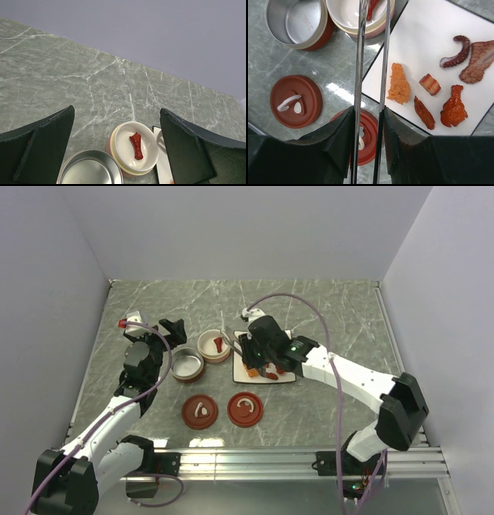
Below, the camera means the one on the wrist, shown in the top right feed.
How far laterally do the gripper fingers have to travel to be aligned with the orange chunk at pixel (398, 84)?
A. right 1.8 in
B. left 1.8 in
A
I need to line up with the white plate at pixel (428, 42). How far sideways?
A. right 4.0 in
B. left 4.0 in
A
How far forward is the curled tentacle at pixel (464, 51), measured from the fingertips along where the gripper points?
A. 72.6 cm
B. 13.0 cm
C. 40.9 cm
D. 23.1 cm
B
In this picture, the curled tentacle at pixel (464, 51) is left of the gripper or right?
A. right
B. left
A
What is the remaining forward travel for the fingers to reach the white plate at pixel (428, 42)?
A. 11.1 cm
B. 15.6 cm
B
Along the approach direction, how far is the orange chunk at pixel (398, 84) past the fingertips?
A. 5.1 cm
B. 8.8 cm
B
